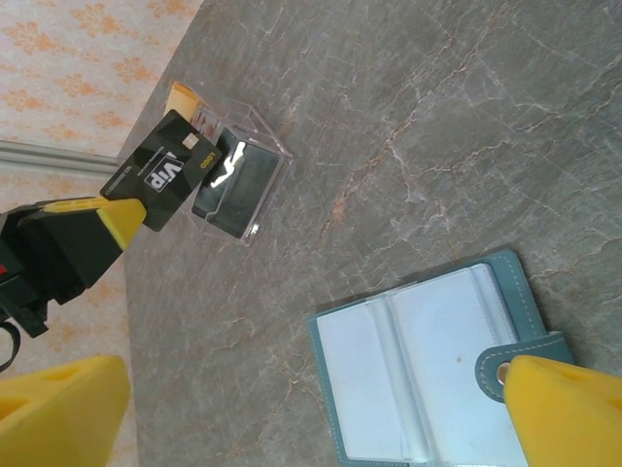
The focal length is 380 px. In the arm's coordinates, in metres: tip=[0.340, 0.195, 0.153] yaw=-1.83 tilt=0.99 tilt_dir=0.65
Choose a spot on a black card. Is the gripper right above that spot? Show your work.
Black card: pixel (160, 170)
Where the gripper would land: (530, 319)
Gap right in the picture ≈ -0.228 m
Gap up in the picture ≈ 0.099 m
Picture right, in the arm's axes = (cos(yaw), sin(yaw)) = (cos(-1.83), sin(-1.83)) = (-0.256, -0.967)
Picture up, in the arm's axes = (-sin(yaw), cos(yaw)) = (0.967, -0.256)
Move = gap right × picture right + gap up × picture up = -0.228 × (-0.256, -0.967) + 0.099 × (0.967, -0.256) = (0.154, 0.195) m
Goal = tip + move = (0.340, 0.195) + (0.154, 0.195) = (0.494, 0.390) m
Length of the move = √(0.154² + 0.195²) = 0.248 m
Lined up (within 0.02 m)? 0.248 ≥ 0.02, so no
